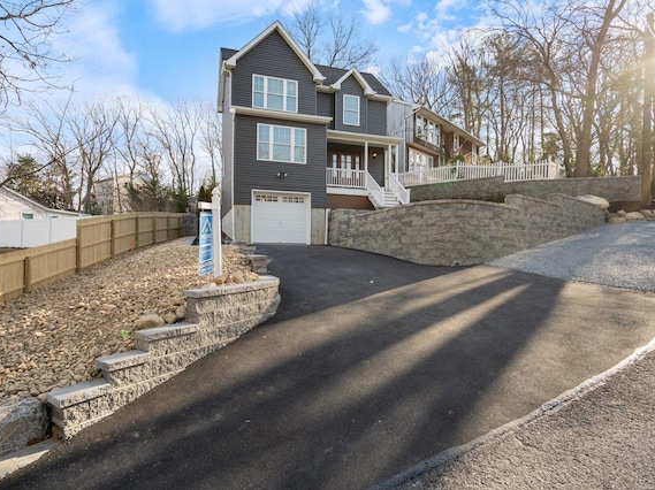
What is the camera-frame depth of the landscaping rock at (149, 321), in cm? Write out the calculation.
Edges: (133, 325), (164, 320)
Physical size across the line of sight ≈ 36.3 cm
Apparent size = sqrt((164 - 133)^2 + (325 - 320)^2) = 31 px
Focal length ≈ 330 px
Depth = focal length * physical size / apparent size = 330 * 36.3 / 31 = 386.4 cm
